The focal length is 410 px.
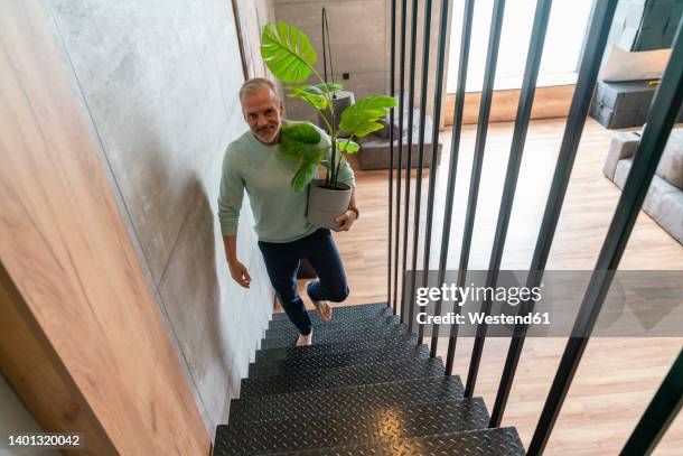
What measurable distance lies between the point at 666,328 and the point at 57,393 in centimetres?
376

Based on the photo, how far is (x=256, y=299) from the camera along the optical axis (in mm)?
2672

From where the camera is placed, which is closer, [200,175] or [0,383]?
[0,383]

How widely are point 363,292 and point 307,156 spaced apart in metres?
2.07

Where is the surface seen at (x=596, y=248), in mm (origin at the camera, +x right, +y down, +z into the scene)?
(2368, 188, 3819)

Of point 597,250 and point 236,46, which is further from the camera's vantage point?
point 597,250

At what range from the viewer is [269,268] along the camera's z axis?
2151 millimetres

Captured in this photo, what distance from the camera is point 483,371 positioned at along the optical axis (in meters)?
2.80

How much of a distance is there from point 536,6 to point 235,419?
1771 millimetres

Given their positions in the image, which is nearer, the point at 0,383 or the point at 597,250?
the point at 0,383

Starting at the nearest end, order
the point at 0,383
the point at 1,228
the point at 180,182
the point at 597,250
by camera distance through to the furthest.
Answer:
the point at 1,228, the point at 0,383, the point at 180,182, the point at 597,250

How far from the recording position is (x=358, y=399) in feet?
5.59

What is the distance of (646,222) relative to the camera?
4.10 meters

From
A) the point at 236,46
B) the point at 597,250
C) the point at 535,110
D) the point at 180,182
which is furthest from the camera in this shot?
the point at 535,110

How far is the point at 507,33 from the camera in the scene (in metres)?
6.16

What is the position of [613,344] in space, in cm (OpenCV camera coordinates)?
(194, 83, 293)

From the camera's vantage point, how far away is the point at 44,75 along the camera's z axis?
716 mm

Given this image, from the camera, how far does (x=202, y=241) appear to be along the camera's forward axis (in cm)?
167

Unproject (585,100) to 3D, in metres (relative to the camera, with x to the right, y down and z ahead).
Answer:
(0.47, -0.25, 0.79)

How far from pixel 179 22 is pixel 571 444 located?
2.88 m

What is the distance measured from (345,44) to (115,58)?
4916 mm

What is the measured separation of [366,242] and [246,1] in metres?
2.41

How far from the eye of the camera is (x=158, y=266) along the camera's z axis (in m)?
1.23
